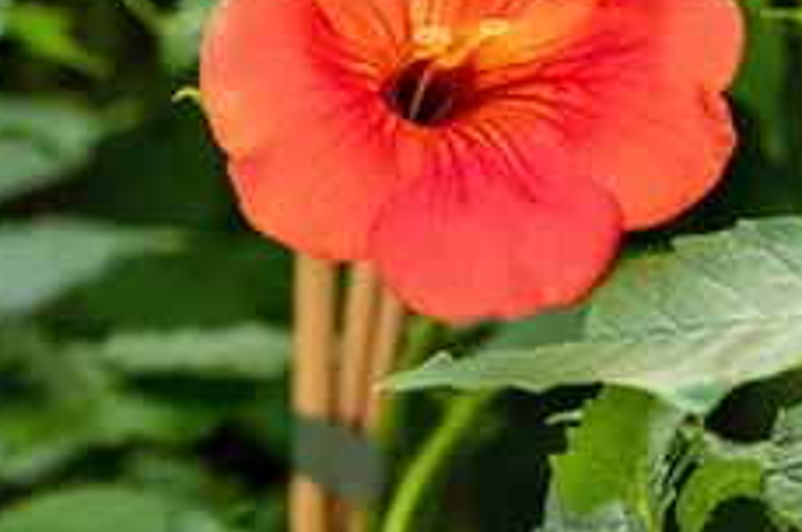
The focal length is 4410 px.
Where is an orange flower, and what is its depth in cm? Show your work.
Pixel: (474, 61)
Opposite edges: (208, 117), (733, 5)
Apparent span = √((733 − 208)² + (117 − 5)²) = 537 px
Actual span ≈ 7.0 cm
Distance = focal length × actual span ÷ apparent span = 4410 × 7.0 ÷ 537 = 57.5 cm
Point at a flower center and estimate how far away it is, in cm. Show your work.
Pixel: (439, 71)
Opposite edges: (397, 113), (492, 19)
Apparent span = √((492 − 397)² + (113 − 19)²) = 134 px
Actual span ≈ 1.8 cm
Distance = focal length × actual span ÷ apparent span = 4410 × 1.8 ÷ 134 = 59.2 cm
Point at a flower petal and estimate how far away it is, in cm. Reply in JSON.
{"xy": [649, 85], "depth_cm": 57.9}
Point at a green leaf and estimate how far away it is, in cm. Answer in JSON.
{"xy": [719, 316], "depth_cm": 54.8}
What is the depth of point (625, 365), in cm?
54.2
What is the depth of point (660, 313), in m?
0.551
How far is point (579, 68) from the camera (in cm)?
58.5
